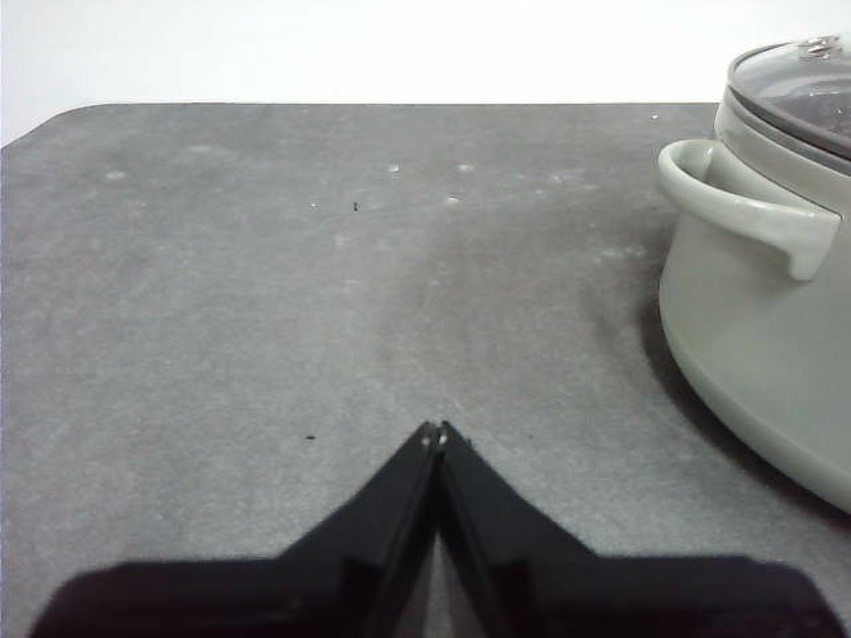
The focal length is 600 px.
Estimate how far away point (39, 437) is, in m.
0.273
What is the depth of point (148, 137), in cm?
60.5
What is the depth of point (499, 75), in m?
0.696
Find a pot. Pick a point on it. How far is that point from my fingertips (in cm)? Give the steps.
Where the fingertips would meet: at (435, 441), depth: about 13.3 cm
Pot: at (754, 289), depth: about 22.5 cm
Ahead = object depth - fingertip depth = 22.5 - 13.3 = 9.2 cm
Right of the fingertips: about 11.8 cm
Down from the fingertips: about -3.8 cm
Total distance = sqrt(ahead^2 + right^2 + down^2) = sqrt(9.2^2 + 11.8^2 + (-3.8)^2) = 15.4 cm
